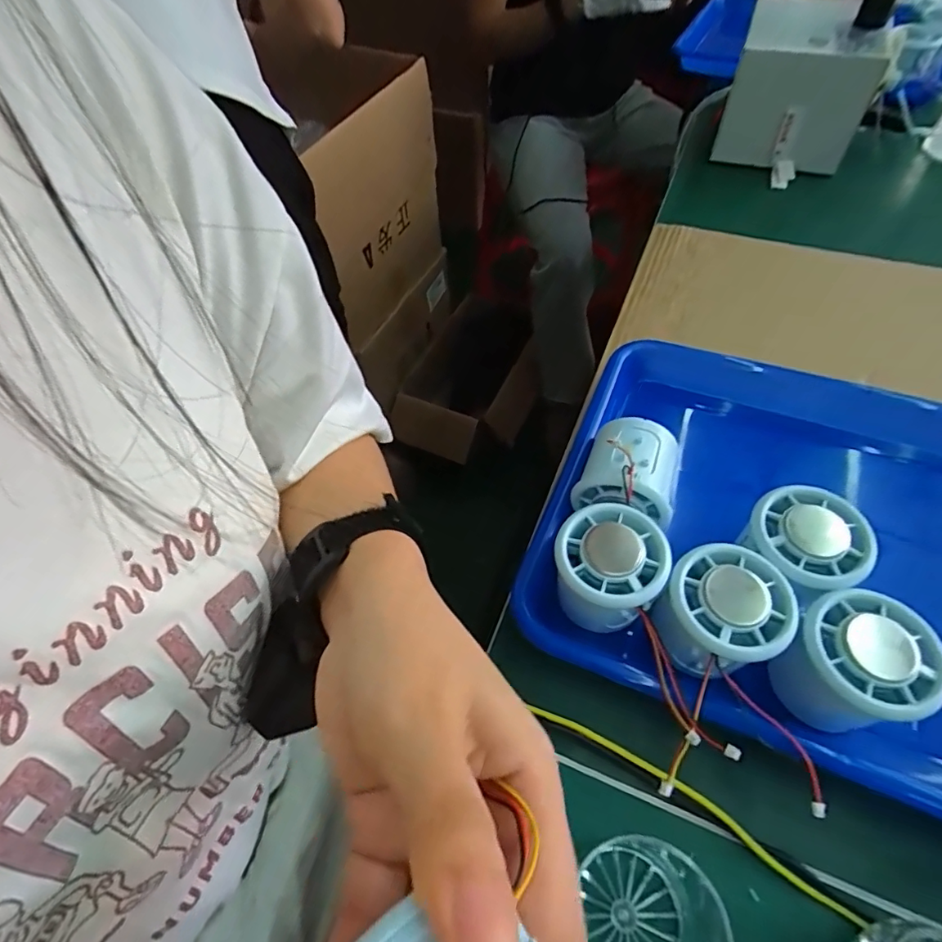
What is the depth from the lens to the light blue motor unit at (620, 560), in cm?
28.5
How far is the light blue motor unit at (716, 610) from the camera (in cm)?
26.5
